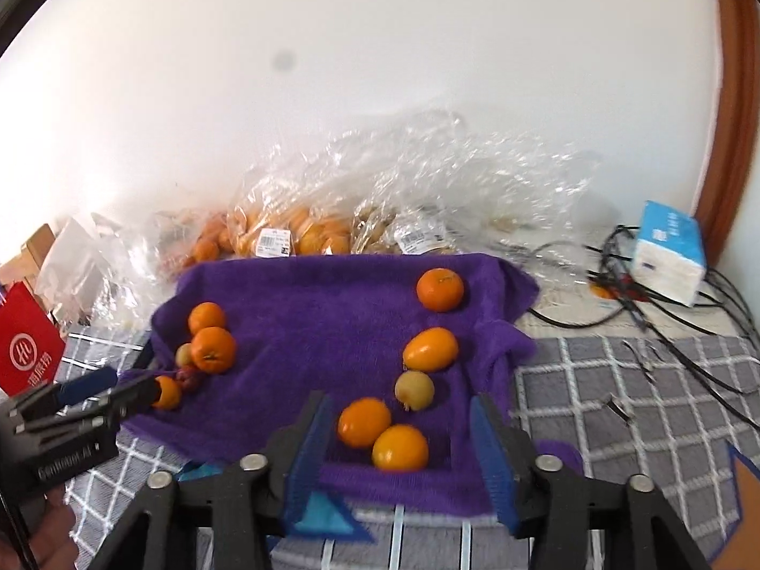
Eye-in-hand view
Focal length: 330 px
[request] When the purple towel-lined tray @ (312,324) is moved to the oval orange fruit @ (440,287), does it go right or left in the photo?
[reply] Right.
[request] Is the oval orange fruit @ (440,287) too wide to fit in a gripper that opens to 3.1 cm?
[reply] Yes.
